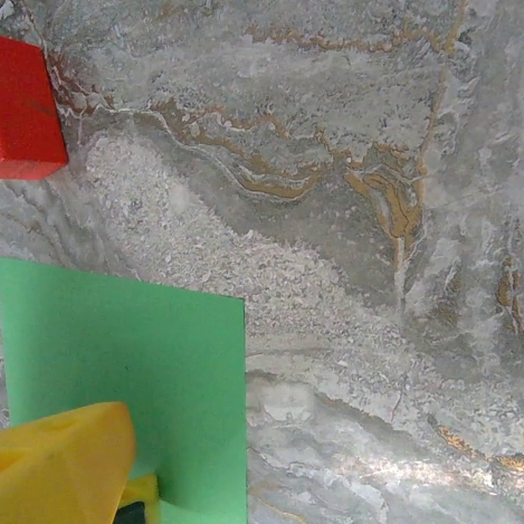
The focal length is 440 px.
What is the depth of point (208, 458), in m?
0.191
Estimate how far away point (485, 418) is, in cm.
12.8
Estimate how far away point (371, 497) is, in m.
0.151
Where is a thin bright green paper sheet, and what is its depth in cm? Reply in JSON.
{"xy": [89, 339], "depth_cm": 22.5}
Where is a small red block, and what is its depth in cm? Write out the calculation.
Pixel: (15, 137)
Edges: (17, 41), (17, 178)
Size in the image = 178 - 41 = 137 px
Real size: about 6.4 cm
Depth = focal length * real size / size in the image = 440 * 6.4 / 137 = 20.6 cm
